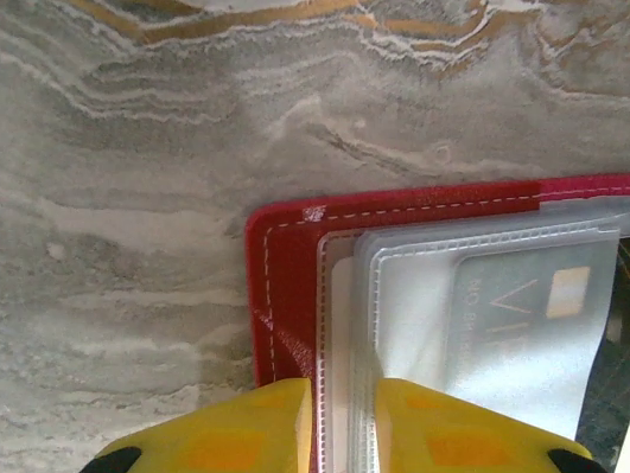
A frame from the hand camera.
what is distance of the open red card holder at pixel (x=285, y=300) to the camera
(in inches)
3.4 in
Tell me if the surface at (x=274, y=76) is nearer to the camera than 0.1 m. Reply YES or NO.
YES
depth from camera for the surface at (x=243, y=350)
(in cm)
9.2 cm
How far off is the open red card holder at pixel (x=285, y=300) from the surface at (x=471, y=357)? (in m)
0.041 m
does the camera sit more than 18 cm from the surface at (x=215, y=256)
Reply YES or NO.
NO
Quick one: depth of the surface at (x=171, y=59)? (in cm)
6.7 cm
